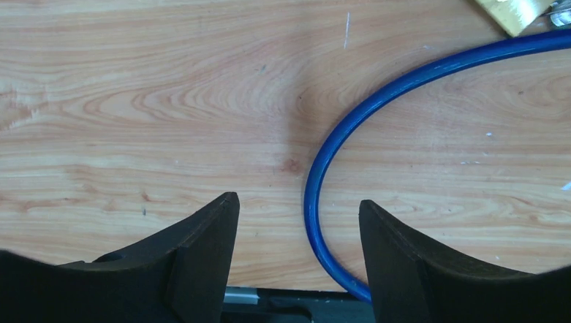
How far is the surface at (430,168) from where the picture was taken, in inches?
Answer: 9 inches
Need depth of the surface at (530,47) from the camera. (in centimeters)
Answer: 19 centimeters
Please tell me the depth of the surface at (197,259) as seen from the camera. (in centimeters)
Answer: 9 centimeters
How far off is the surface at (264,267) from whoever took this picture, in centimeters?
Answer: 28 centimeters
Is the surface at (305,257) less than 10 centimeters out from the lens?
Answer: no
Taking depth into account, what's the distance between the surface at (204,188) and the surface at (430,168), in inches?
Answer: 7 inches
